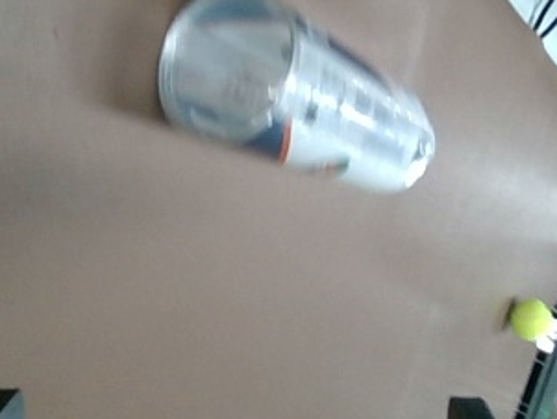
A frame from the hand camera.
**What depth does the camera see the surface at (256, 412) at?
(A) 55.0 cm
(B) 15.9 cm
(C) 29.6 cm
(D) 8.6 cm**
A

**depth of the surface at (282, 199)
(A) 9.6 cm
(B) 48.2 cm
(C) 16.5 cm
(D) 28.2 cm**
B

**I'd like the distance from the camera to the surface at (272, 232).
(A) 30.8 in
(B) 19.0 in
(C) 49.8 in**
B

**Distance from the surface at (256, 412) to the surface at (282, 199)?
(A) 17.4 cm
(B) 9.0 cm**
A

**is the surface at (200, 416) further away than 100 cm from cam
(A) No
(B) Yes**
A

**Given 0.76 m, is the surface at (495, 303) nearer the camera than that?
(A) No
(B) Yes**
A

